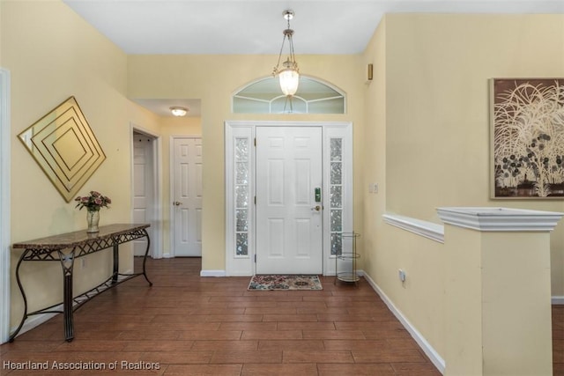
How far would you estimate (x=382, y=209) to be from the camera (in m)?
3.01

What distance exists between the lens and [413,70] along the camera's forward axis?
2.92 metres

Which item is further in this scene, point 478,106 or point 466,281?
point 478,106

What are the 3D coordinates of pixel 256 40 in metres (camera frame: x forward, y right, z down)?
(3.42, -0.31, -1.76)

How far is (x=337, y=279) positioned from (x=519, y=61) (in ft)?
10.1

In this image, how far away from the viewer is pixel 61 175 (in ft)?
8.89

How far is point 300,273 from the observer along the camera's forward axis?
3.81 meters

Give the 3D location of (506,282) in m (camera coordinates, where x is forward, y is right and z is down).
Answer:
(1.31, 1.02, 0.43)

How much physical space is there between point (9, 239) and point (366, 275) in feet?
11.7

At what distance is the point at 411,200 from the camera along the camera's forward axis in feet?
9.58

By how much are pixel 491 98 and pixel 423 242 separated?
6.24 ft

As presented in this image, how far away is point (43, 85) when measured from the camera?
2525 millimetres

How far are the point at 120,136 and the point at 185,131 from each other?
130cm

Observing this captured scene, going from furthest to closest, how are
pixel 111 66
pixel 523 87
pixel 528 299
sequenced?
1. pixel 111 66
2. pixel 523 87
3. pixel 528 299

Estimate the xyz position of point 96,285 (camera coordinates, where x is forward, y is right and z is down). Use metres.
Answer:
(3.25, -2.09, 1.10)

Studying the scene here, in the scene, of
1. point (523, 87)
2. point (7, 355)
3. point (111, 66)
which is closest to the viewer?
point (7, 355)

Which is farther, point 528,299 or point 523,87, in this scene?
point 523,87

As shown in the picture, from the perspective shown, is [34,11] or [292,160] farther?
[292,160]

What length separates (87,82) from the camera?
10.1 ft

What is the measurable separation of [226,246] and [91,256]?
1508 mm

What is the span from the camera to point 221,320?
101 inches

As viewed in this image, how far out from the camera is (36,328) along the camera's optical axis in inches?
96.3

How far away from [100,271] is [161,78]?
250 centimetres
